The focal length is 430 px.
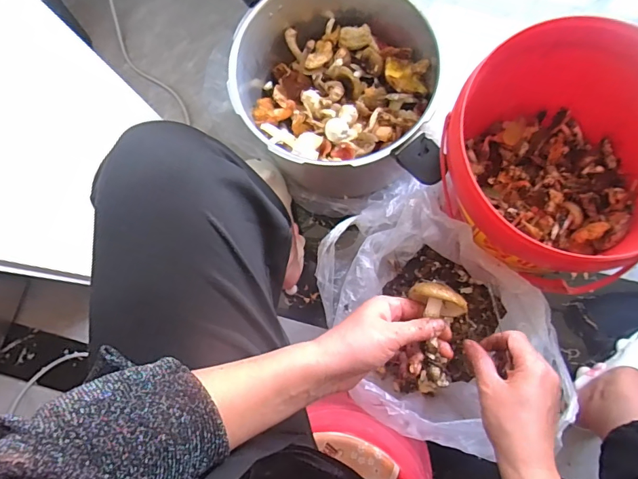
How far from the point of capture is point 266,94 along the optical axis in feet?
2.707

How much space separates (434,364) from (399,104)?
52.5 cm

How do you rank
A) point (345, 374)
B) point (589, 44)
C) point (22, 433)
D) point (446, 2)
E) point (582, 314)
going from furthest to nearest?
1. point (446, 2)
2. point (582, 314)
3. point (589, 44)
4. point (345, 374)
5. point (22, 433)

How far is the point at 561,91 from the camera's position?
0.669m

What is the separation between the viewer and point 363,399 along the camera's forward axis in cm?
59.2

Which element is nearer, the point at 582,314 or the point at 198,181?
the point at 198,181

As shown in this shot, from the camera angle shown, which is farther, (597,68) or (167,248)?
(597,68)

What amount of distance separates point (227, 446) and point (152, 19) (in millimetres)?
955

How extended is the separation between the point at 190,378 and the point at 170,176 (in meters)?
0.170

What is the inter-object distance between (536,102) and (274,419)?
0.650 metres

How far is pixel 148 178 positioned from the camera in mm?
389

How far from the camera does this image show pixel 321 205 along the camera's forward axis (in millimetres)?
832

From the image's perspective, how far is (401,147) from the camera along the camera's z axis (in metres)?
0.636

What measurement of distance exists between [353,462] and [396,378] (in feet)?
0.833

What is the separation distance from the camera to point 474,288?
2.320 ft

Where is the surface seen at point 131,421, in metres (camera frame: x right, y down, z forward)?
(-0.126, 0.124, 0.306)

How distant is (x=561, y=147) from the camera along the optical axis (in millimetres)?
674

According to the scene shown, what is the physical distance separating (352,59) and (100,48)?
57.4 cm

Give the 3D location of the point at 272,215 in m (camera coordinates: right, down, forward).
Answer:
(-0.047, -0.025, 0.455)

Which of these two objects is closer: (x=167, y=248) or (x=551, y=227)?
(x=167, y=248)

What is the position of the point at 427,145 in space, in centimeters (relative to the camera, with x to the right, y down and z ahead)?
(16.5, -14.2, 63.4)

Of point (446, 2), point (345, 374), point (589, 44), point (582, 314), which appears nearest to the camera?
point (345, 374)

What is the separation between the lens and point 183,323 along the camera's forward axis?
0.385 m
